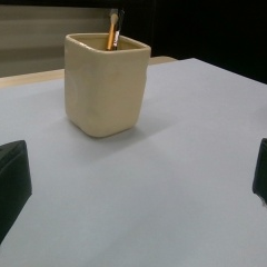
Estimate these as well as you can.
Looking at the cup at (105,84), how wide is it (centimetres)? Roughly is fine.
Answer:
That'd be about 10 cm.
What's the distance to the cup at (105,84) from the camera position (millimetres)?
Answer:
Close to 256 mm.
